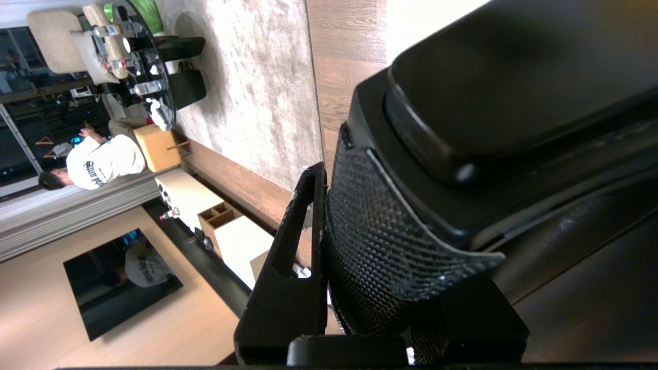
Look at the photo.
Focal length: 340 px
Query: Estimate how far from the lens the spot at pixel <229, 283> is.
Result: 3.03 m.
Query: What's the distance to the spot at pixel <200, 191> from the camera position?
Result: 3.50 m.
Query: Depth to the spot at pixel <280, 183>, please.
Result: 2.53 m.
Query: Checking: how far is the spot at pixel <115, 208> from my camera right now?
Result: 3.92 m.
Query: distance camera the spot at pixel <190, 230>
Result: 3.64 m.
